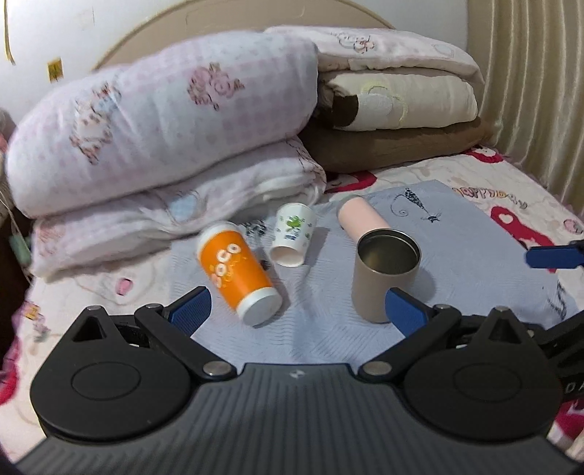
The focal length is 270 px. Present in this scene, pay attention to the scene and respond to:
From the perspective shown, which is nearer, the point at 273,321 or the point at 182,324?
the point at 182,324

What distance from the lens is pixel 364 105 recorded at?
53.6cm

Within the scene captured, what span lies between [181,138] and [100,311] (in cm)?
35.3

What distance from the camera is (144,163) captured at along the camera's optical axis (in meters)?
0.373

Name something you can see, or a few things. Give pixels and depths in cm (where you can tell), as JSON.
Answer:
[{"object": "small white paper cup", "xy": [292, 234], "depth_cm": 39.1}, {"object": "grey-blue cloth", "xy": [475, 249], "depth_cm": 40.0}, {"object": "pink cup", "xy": [361, 217], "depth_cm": 41.4}, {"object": "orange cup", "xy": [237, 274], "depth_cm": 32.8}, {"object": "curtain", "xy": [529, 73]}, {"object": "tan metal cup", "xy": [383, 278], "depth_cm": 26.1}]

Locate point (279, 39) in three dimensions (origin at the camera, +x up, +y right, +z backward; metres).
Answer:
(0.319, -0.027, -0.384)

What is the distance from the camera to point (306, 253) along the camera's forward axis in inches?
17.01

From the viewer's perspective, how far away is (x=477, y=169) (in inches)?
25.55

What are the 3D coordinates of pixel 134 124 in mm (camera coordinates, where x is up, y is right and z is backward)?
(154, -243, -339)

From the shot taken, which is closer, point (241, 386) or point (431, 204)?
point (241, 386)

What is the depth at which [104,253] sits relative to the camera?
41.0 centimetres

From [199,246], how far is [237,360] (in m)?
0.166

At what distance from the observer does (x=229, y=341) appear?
0.321 meters

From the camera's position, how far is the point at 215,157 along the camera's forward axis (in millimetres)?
431

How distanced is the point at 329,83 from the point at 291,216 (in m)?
0.343

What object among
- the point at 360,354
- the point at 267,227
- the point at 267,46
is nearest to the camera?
the point at 360,354

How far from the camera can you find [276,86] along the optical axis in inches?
15.25

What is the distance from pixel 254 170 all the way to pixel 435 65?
1.838ft
